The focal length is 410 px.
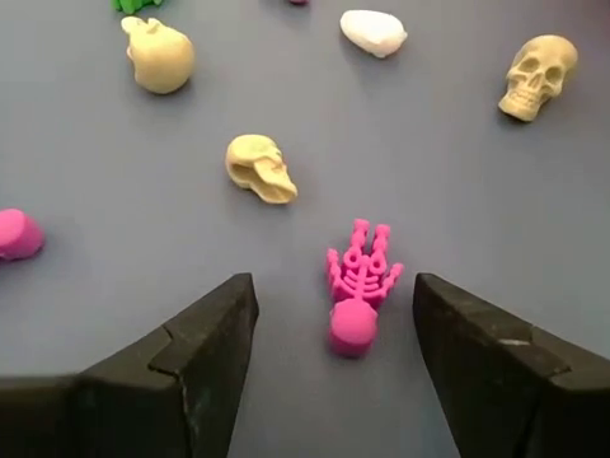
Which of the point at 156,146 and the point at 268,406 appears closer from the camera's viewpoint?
the point at 268,406

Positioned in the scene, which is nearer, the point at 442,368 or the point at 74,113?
the point at 442,368

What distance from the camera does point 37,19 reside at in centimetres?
16.2

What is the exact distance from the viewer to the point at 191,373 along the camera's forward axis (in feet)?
0.20

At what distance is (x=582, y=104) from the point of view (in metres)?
0.15

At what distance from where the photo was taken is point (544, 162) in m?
0.14

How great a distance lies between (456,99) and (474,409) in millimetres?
109

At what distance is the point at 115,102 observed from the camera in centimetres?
14.2

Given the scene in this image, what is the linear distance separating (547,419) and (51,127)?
15.4 cm

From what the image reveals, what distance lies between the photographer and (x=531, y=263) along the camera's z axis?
119mm

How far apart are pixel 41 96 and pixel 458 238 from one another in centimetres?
14.7

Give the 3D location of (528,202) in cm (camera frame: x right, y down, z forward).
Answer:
(6.9, -0.8, 12.9)

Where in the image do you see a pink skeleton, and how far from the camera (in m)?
(359, 286), 0.102 m

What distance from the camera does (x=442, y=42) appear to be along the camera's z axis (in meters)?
0.17

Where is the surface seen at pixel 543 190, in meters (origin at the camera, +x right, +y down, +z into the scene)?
(0.075, -0.012, 0.132)

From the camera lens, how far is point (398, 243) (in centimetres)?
12.0

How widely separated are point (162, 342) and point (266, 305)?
0.142 feet
